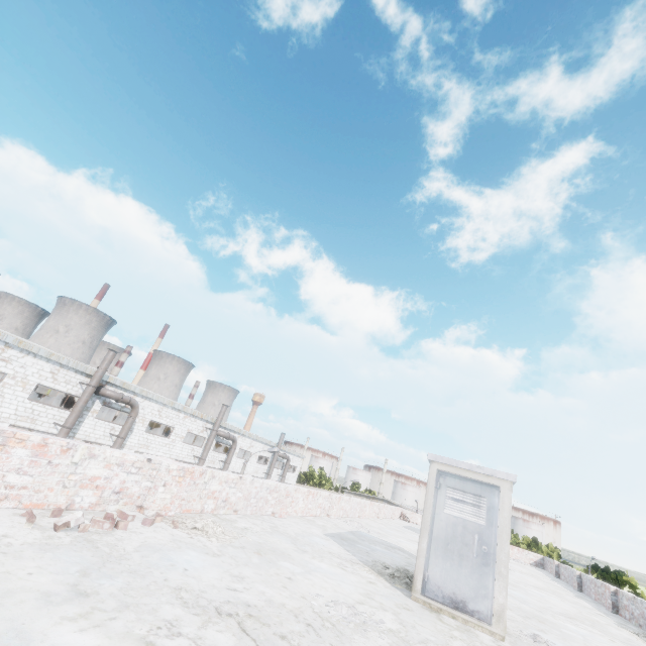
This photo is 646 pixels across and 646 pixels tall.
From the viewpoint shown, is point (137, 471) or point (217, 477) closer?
point (137, 471)

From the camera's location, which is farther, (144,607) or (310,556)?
(310,556)

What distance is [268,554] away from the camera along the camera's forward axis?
5.26 metres

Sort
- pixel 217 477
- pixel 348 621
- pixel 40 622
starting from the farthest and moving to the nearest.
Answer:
pixel 217 477
pixel 348 621
pixel 40 622

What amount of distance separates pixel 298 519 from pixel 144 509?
5736mm

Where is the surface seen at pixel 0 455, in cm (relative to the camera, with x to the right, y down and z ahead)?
(-364, 150, 364)

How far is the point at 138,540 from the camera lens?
13.4ft

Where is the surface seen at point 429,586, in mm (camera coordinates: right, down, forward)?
(1762, 4367, 5344)

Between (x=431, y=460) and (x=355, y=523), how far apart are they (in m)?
8.07

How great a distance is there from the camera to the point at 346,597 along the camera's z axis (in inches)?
177

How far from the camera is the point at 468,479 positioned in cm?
588

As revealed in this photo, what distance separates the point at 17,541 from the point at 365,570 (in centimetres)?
559

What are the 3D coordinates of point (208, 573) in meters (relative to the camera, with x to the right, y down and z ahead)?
(-1.33, 2.92, 3.76)

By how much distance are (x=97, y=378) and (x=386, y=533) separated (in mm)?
20456

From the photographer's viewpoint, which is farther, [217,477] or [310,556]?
[217,477]

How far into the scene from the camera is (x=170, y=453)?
29.2 meters

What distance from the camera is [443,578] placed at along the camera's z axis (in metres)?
5.33

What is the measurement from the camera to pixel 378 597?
16.1ft

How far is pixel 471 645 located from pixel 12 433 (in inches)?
247

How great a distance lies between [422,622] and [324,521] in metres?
7.24

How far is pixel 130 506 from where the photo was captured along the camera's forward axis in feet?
16.8

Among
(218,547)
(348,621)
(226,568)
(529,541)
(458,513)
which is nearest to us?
(348,621)

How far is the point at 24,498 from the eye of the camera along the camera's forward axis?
3877 mm
